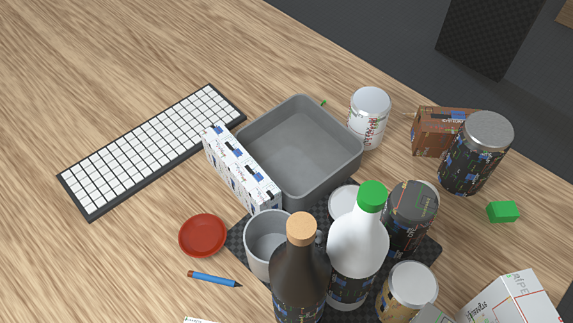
1. how far the pen at <213, 279> from the jar at <475, 152>
Roughly is fine.
Estimated: 46 cm.
2. Camera-to-pen at <213, 279> range? Roughly is fine.
68 cm.
3. closest to cam between the bottle at <357, 248> and the box at <240, 170>?
The bottle, I think.
